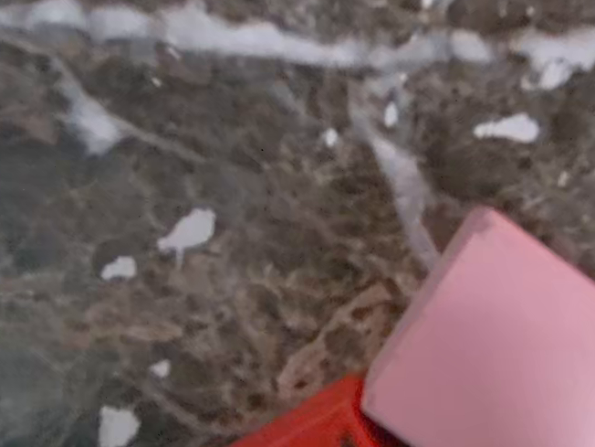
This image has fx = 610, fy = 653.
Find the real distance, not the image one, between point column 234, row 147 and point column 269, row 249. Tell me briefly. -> ~15 mm
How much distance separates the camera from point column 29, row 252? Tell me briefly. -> 99 mm or so.
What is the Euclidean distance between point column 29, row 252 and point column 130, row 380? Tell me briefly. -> Estimated: 23 mm.
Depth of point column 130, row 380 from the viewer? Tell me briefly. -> Point column 130, row 380 sits about 97 mm away.
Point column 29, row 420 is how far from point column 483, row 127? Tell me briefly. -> Close to 80 mm.
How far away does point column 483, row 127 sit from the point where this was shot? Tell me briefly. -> Maybe 87 mm.
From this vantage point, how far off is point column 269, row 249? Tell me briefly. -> Maybe 93 mm.
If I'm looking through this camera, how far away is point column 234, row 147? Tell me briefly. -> Looks like 93 mm.
